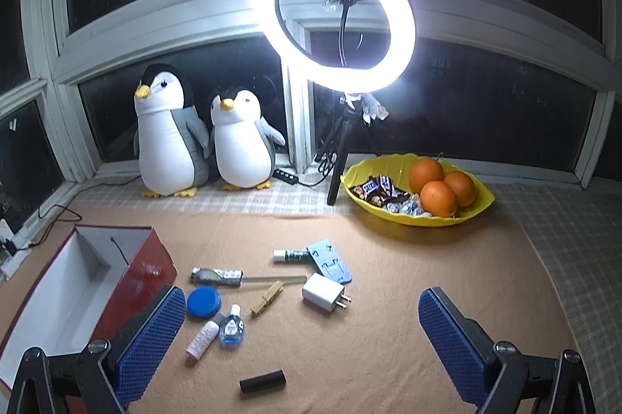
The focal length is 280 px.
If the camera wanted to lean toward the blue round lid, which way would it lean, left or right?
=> left
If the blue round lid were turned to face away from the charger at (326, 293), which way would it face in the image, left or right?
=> left
